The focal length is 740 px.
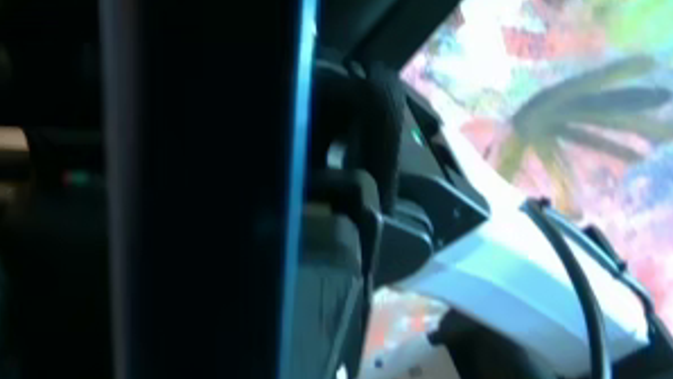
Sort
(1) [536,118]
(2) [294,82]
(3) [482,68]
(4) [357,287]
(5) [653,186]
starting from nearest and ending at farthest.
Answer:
(2) [294,82] → (4) [357,287] → (3) [482,68] → (1) [536,118] → (5) [653,186]

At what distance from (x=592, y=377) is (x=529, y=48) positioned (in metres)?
0.68

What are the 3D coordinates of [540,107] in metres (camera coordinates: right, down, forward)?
(0.274, -0.115, 1.070)

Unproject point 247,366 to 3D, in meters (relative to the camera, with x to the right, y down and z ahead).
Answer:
(-0.007, 0.014, 0.059)

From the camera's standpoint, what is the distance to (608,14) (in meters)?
1.01

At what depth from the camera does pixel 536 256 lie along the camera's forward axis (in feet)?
1.11

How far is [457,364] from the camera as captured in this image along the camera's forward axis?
0.45m

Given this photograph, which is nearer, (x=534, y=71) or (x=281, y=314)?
(x=281, y=314)

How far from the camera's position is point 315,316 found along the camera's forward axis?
0.13 metres

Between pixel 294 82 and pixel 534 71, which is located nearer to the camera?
pixel 294 82

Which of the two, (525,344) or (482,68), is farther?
(482,68)

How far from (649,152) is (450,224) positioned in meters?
0.97

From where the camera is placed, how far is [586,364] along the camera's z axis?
1.346ft

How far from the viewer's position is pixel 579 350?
402 mm

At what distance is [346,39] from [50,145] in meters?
0.10

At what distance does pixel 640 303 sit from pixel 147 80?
1.342 ft

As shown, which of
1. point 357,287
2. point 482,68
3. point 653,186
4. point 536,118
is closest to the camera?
point 357,287

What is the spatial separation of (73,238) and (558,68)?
982 millimetres

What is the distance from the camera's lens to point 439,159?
0.886 ft

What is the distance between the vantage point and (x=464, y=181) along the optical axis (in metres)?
0.27

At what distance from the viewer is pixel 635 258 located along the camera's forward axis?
1.26m

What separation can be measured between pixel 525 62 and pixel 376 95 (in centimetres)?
83.4

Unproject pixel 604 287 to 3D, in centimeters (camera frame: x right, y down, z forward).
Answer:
(12.8, 4.8, 38.9)
